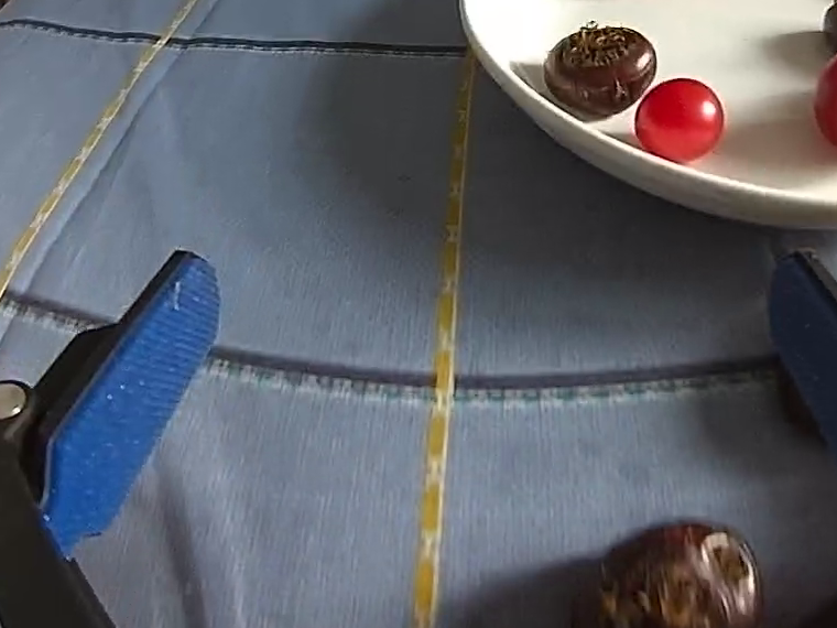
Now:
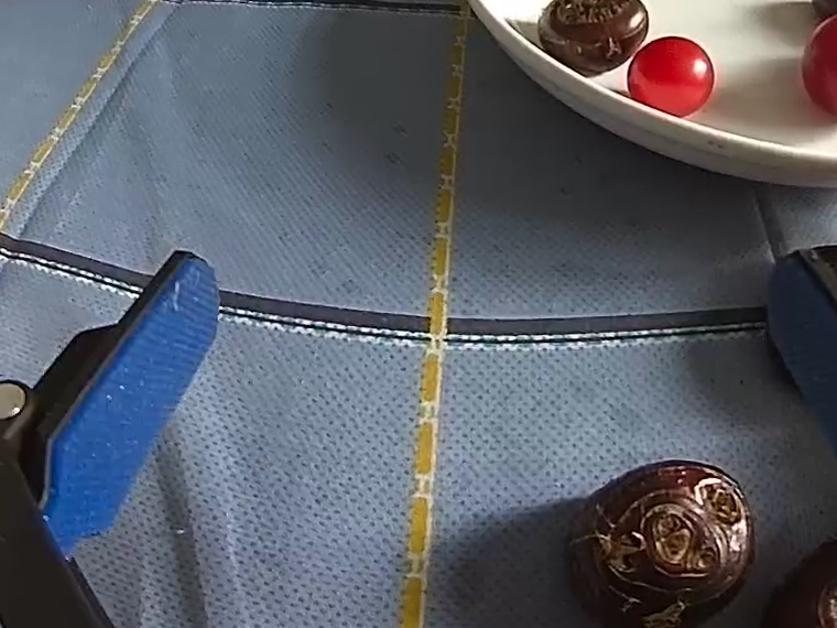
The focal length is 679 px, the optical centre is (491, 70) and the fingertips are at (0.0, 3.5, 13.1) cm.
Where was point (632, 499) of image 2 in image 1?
[637, 559]
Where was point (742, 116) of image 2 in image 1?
[753, 158]
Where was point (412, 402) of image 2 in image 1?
[419, 461]
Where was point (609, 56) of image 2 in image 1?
[617, 99]
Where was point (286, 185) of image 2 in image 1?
[291, 239]
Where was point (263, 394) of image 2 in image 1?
[270, 454]
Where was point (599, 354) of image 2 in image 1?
[608, 408]
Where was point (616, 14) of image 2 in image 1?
[623, 56]
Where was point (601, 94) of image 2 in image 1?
[607, 143]
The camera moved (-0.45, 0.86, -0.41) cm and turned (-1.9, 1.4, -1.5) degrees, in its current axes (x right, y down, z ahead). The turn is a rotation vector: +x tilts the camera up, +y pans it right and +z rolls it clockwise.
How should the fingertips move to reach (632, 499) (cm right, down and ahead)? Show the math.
Match in image 1: (637, 559)
Lens distortion: too large to triangulate
Depth ≈ 11.6 cm
Right of the camera ≈ 2.9 cm
Down from the camera ≈ 8.8 cm
Offset = (right, down, depth) − fingertips = (2.9, 8.8, 11.6) − (0.0, 3.5, 13.1) = (2.9, 5.3, -1.5) cm
Is that point where the fingertips would close? no
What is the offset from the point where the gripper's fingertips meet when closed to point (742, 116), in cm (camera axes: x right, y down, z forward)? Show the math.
Match in image 1: (753, 158)
Lens distortion: too large to triangulate
Depth ≈ 23.8 cm
Right of the camera ≈ 9.3 cm
Down from the camera ≈ 1.7 cm
Offset = (right, down, depth) − fingertips = (9.3, 1.7, 23.8) − (0.0, 3.5, 13.1) = (9.3, -1.8, 10.7) cm
Is that point where the fingertips would close? no
